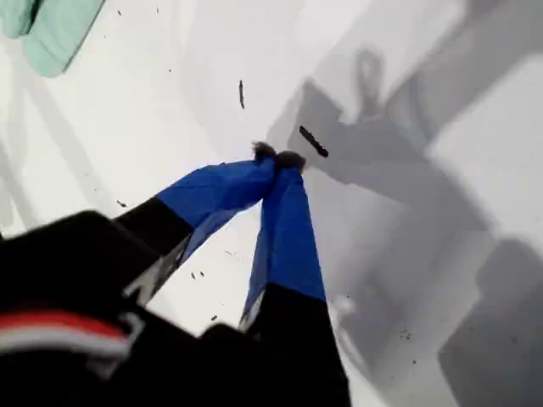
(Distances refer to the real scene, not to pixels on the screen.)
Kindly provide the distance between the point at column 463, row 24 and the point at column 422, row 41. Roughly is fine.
13 millimeters.
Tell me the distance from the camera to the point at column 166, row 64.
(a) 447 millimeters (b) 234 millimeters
(b) 234 millimeters
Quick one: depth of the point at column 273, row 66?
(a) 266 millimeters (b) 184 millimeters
(b) 184 millimeters
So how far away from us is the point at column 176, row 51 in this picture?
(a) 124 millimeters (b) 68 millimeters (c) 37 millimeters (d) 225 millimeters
(d) 225 millimeters
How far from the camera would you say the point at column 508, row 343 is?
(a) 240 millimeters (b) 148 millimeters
(b) 148 millimeters
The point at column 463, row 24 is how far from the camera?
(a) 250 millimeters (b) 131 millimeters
(b) 131 millimeters
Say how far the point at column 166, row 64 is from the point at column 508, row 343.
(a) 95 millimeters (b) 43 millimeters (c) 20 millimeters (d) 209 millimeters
(d) 209 millimeters
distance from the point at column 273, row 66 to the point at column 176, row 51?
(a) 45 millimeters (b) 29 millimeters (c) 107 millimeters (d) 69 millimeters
(d) 69 millimeters
